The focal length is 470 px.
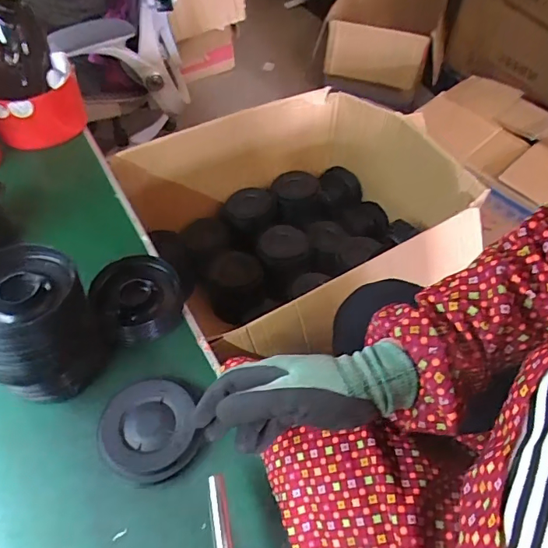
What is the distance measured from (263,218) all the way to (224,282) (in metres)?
0.193

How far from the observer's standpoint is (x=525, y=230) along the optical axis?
392 mm

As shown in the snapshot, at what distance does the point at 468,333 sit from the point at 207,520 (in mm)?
343

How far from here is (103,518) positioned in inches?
20.15

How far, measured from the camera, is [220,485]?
0.475 meters

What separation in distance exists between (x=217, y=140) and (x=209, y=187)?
13.3 centimetres

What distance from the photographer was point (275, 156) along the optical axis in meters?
1.204

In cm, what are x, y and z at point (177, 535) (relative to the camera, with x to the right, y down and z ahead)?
(-10.3, 27.7, 49.9)

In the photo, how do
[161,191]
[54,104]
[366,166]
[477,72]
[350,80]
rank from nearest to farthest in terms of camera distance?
[54,104] → [161,191] → [366,166] → [477,72] → [350,80]

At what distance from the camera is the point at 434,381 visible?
1.152 ft

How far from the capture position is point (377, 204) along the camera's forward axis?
1234mm

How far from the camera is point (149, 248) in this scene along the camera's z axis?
0.754m

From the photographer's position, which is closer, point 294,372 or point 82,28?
point 294,372

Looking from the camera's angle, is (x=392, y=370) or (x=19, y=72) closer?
(x=392, y=370)

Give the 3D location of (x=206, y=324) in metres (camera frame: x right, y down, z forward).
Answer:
(-0.153, 0.116, 1.072)

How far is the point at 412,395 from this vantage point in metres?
0.378

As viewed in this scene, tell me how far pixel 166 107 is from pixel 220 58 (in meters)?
1.205

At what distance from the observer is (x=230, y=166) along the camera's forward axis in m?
1.156

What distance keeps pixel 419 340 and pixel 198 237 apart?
30.62 inches

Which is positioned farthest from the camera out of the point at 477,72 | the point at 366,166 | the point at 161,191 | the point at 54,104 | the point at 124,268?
the point at 477,72

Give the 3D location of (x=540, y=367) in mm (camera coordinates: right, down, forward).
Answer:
(182, 64, 322)

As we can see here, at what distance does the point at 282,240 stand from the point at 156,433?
2.137 feet

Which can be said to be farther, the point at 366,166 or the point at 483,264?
the point at 366,166
